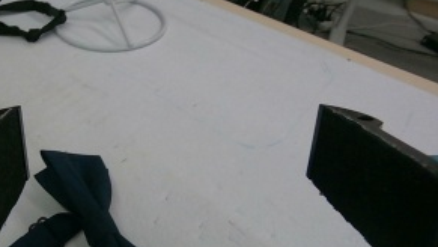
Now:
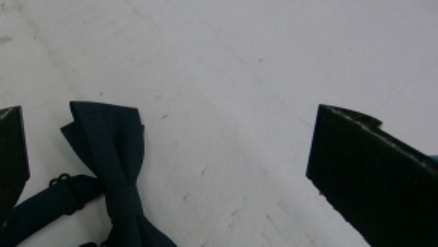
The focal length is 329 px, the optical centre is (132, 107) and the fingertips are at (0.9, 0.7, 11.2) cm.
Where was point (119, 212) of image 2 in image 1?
[98, 235]
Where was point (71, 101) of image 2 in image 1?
[42, 150]
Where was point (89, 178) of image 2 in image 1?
[66, 215]
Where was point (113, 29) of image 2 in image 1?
[69, 101]
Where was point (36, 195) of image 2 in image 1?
[16, 241]
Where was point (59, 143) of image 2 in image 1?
[33, 197]
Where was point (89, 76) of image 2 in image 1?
[53, 139]
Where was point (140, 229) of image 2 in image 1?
[120, 246]
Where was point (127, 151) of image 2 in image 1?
[96, 186]
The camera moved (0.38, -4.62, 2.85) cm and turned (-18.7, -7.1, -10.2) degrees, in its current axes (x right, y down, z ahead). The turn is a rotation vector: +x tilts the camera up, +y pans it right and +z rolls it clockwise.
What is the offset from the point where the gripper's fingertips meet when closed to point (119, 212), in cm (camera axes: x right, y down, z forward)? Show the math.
In image 1: (98, 235)
Lens distortion: small
Without the rotation = (98, 235) rotated by (18.7, 7.1, 10.2) degrees = (129, 118)
Parallax in y = 118 - 212 = -94 px
Pixels from centre = 118 - 107 = 11 px
Depth = (focal length · move down - pixels from centre · move ahead) / parallax = (329 · (-4.62) - 11 · 2.85) / (-94) = (-1519.98 - 31.35) / (-94) = -1551.33 / (-94) = 16.5 cm
Right of the camera = (x - centre x) · depth / focal length = (119 - 132) · 16.5 / 329 = -0.7 cm
Down from the camera = (y - centre y) · depth / focal length = (212 - 107) · 16.5 / 329 = 5.3 cm
From the fingertips = (right, down, depth) - fingertips = (-0.7, 5.3, 16.5) - (0.9, 0.7, 11.2) = (-1.6, 4.6, 5.3) cm
Between the fingers? no
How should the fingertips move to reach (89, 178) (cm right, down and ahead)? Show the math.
In image 1: (66, 215)
Lens distortion: small
Without the rotation = (66, 215) rotated by (18.7, 7.1, 10.2) degrees = (102, 95)
Parallax in y = 95 - 178 = -83 px
Pixels from centre = 95 - 107 = -12 px
Depth = (focal length · move down - pixels from centre · move ahead) / parallax = (329 · (-4.62) - (-12) · 2.85) / (-83) = (-1519.98 - (-34.2)) / (-83) = -1485.78 / (-83) = 17.9 cm
Right of the camera = (x - centre x) · depth / focal length = (89 - 132) · 17.9 / 329 = -2.3 cm
Down from the camera = (y - centre y) · depth / focal length = (178 - 107) · 17.9 / 329 = 3.9 cm
From the fingertips = (right, down, depth) - fingertips = (-2.3, 3.9, 17.9) - (0.9, 0.7, 11.2) = (-3.2, 3.2, 6.7) cm
Between the fingers? no
